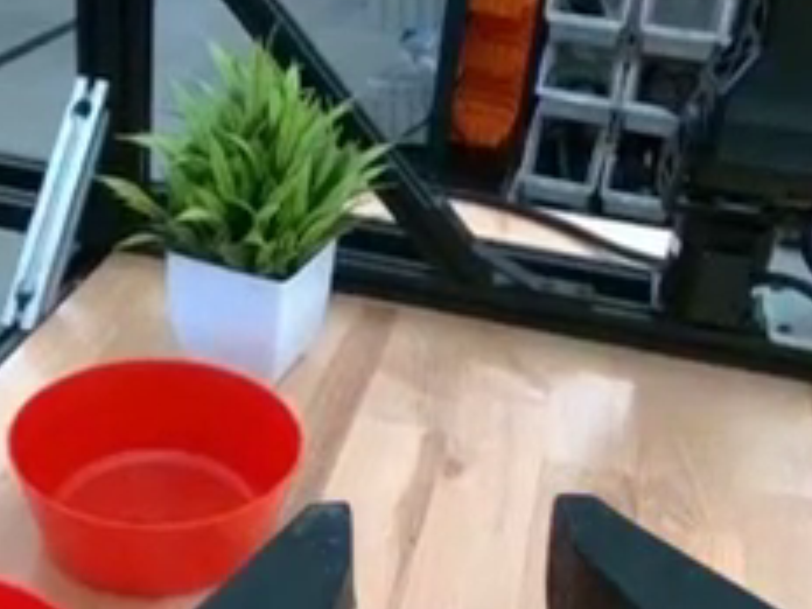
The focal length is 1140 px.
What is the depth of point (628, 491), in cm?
53.2
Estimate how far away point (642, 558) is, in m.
0.090
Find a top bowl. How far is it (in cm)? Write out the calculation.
Pixel: (159, 442)
Edge pixels: (19, 479), (292, 479)
Span in pixels = 292 - 19 = 273 px
Physical span: about 11.3 cm
Depth = focal length * physical span / span in pixels = 1140 * 11.3 / 273 = 47.2 cm
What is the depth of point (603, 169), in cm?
219.5
